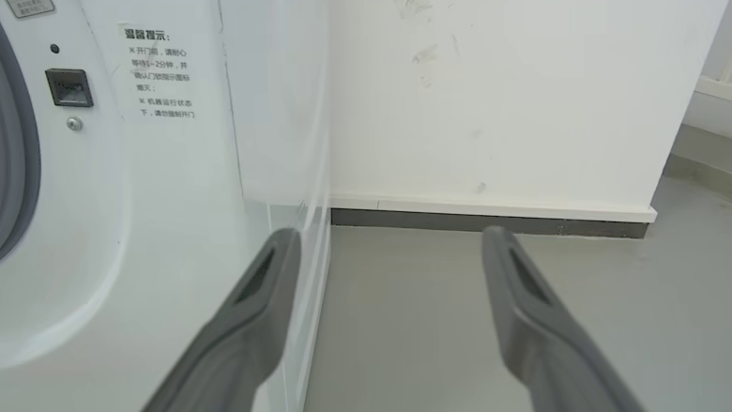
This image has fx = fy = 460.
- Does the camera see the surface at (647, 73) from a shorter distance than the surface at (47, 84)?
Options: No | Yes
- No
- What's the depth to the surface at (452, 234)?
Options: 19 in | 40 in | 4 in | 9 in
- 40 in
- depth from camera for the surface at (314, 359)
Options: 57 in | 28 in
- 28 in
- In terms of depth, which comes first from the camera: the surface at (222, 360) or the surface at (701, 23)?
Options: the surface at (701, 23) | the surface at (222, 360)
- the surface at (222, 360)
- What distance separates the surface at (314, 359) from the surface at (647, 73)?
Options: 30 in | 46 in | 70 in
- 30 in
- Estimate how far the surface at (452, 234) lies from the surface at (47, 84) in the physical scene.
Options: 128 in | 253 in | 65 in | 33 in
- 33 in
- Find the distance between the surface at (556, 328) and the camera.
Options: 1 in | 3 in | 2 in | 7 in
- 3 in
